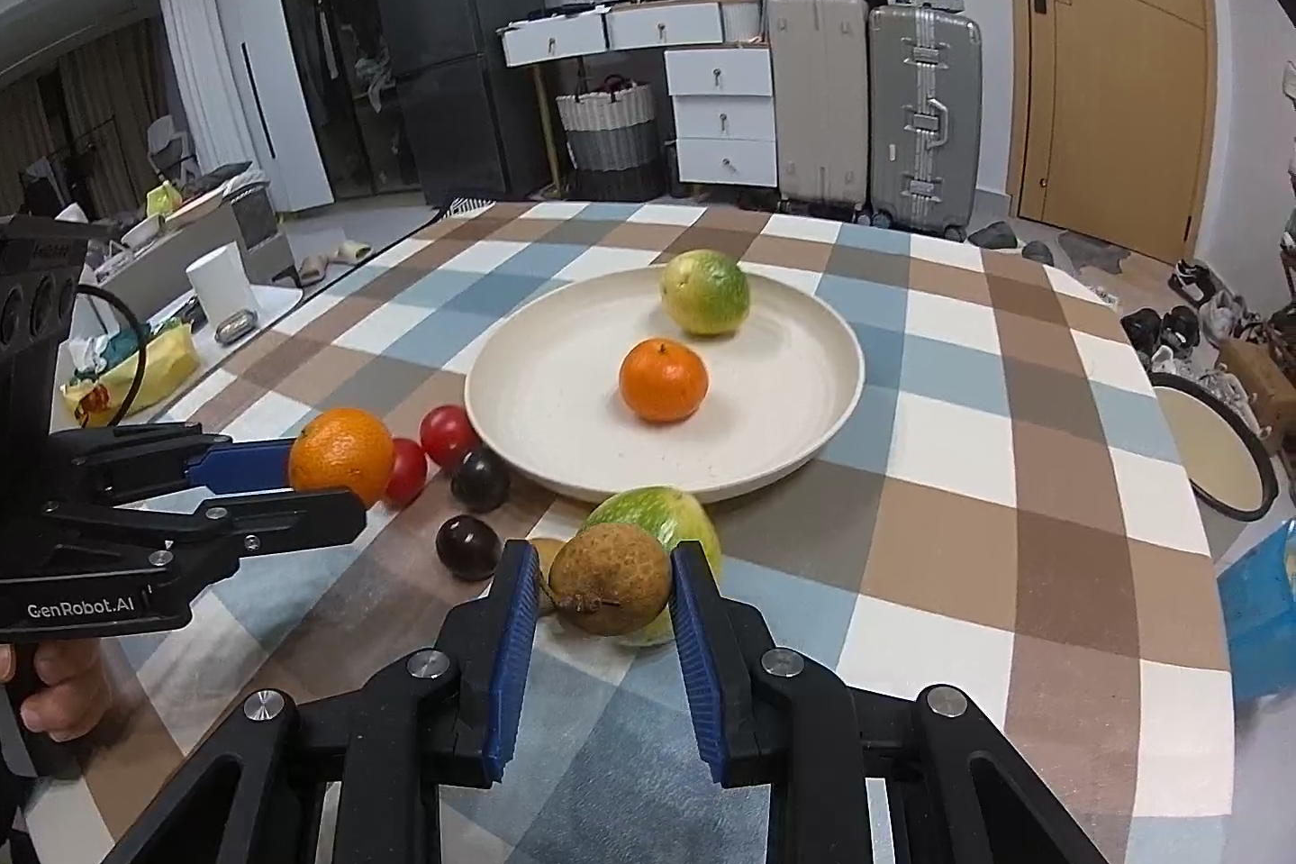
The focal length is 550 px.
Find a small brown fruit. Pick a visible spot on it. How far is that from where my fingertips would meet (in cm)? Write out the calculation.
Where the fingertips would meet: pixel (606, 577), depth ≈ 12.9 cm
Small brown fruit: pixel (608, 584), depth ≈ 11.5 cm
Forward = object depth - fingertip depth = 11.5 - 12.9 = -1.4 cm
Right of the fingertips ≈ 0.0 cm
Down from the fingertips ≈ -0.3 cm
Total distance = √(forward² + right² + down²) = √((-1.4)² + 0.0² + (-0.3)²) = 1.4 cm
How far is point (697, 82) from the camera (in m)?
1.623
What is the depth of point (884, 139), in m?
1.412
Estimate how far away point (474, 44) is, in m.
1.765
